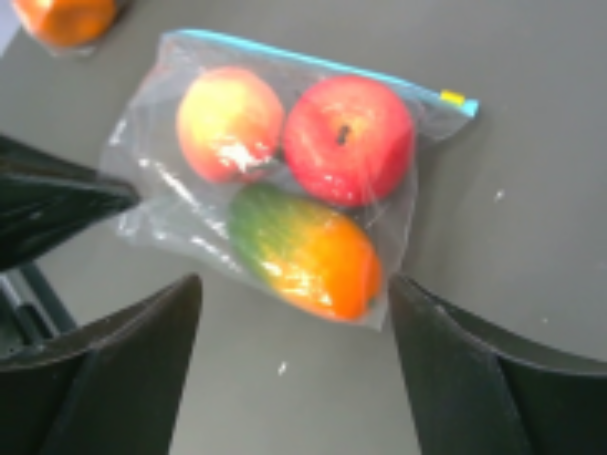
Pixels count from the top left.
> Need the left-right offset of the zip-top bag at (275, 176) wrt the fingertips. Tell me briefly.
1.3 cm to the left, roughly.
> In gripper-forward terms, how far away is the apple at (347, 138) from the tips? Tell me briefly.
Roughly 8.8 cm ahead of the tips.
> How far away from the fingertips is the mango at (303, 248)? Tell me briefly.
It's 5.4 cm.
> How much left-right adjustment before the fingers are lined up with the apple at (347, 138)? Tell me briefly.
From here, 2.8 cm to the right.
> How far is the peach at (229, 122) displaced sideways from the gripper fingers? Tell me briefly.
From here, 4.0 cm to the left.
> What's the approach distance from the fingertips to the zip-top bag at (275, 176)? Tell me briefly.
9.2 cm or so.
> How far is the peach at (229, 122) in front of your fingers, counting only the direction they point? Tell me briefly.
About 11.1 cm along the axis.
